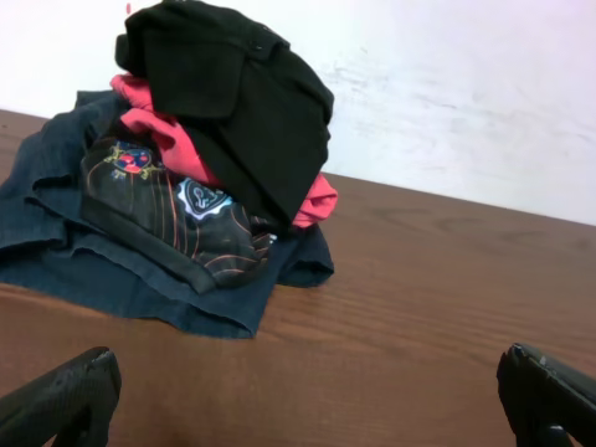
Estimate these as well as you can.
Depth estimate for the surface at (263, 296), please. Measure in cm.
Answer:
32.9
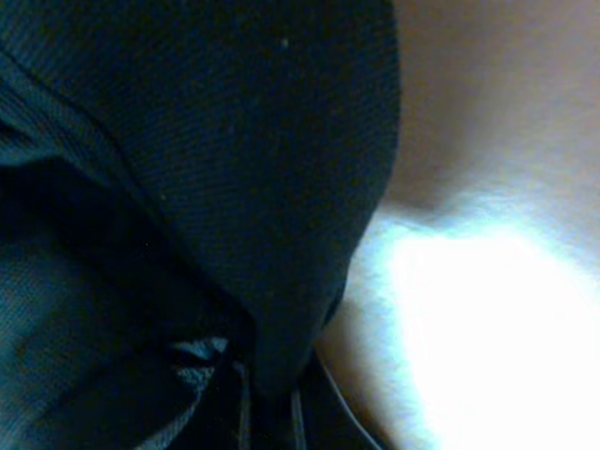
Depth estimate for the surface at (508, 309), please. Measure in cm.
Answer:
9.0
